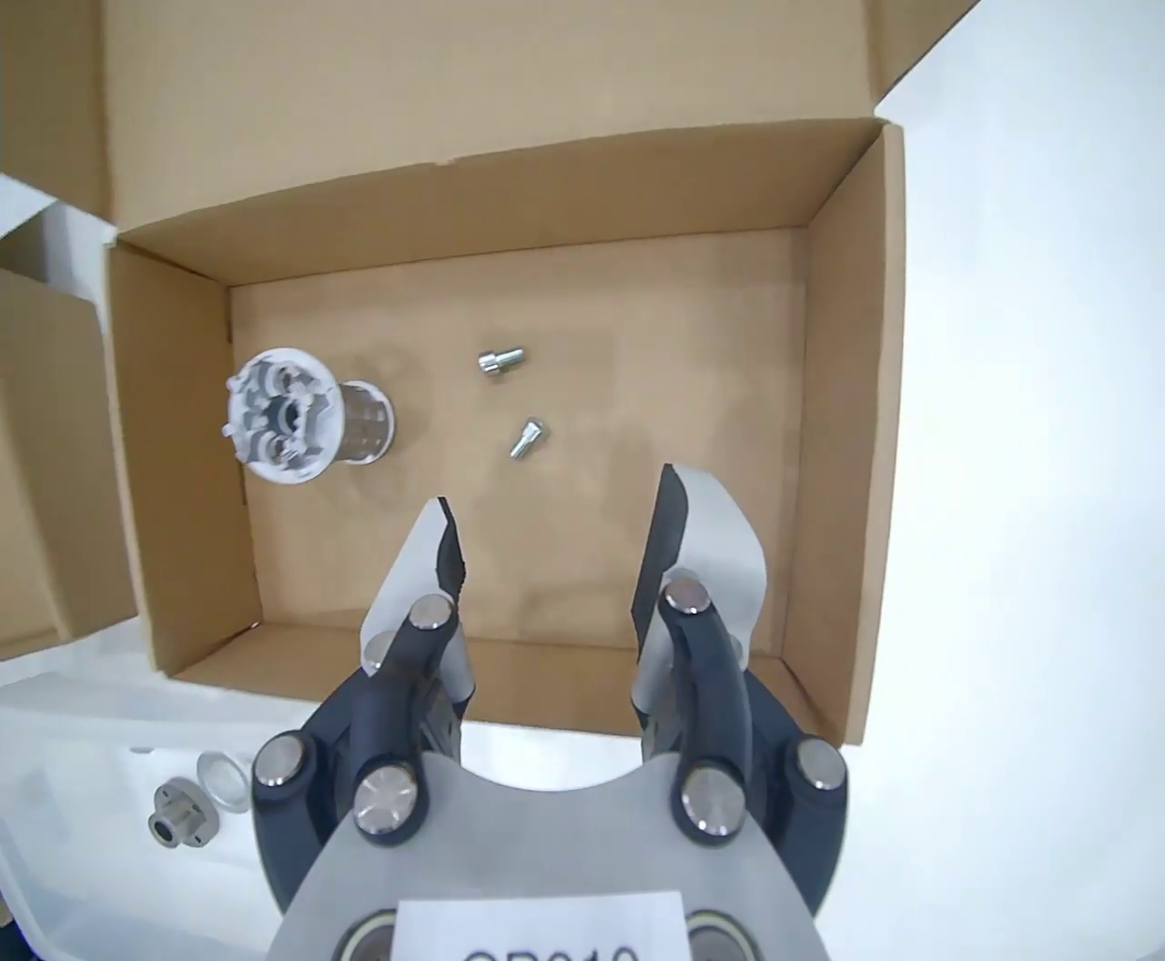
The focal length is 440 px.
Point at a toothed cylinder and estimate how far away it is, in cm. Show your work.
Pixel: (305, 425)
Endpoints: (275, 483), (330, 370)
Apparent span = √((330 - 275)² + (483 - 370)²) = 126 px
Actual span ≈ 5.6 cm
Depth = focal length × actual span / apparent span = 440 × 5.6 / 126 = 19.6 cm
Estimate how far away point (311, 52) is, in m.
0.16
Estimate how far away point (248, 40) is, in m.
0.16
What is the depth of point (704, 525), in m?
0.10
